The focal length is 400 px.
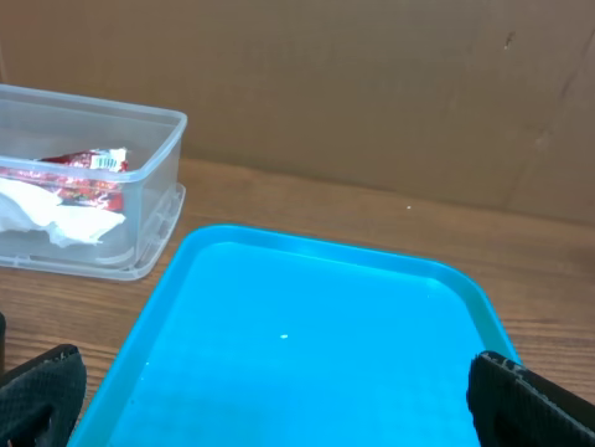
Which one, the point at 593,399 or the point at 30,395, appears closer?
the point at 30,395

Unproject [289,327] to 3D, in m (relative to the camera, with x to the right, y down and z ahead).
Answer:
(-0.007, 0.086, 0.336)

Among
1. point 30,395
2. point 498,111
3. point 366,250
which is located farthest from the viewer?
point 498,111

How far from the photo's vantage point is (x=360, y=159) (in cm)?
59.8

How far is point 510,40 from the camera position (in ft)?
1.686

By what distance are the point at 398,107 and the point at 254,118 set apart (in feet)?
0.658

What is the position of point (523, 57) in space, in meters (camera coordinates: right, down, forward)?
(0.288, -0.212, 0.524)

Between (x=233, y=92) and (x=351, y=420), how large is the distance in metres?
0.441

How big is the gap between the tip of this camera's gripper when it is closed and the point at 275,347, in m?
0.230

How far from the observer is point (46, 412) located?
7.8cm

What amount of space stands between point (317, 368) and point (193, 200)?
0.903 ft

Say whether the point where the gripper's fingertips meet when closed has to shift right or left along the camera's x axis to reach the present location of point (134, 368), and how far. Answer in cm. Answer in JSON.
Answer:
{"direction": "left", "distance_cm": 10.6}

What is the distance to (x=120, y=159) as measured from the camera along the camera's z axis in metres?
0.435

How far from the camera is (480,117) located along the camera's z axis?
1.845 ft

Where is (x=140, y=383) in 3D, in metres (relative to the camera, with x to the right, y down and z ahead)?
(-0.106, 0.108, 0.266)

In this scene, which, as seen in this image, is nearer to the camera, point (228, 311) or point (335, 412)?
point (335, 412)

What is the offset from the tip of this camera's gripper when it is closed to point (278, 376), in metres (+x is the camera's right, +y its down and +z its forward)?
(-0.009, 0.077, 0.197)

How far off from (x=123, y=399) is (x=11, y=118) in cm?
35.6

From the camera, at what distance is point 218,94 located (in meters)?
0.558

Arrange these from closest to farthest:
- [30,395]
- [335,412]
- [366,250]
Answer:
[30,395], [335,412], [366,250]

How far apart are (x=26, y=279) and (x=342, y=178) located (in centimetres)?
42.8

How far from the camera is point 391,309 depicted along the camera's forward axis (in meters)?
0.379

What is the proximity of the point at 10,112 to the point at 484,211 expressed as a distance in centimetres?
63.7

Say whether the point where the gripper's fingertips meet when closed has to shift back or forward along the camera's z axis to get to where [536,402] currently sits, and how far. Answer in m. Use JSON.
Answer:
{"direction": "back", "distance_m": 0.021}

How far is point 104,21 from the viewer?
1.685 ft

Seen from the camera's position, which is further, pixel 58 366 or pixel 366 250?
pixel 366 250

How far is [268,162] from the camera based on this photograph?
605 mm
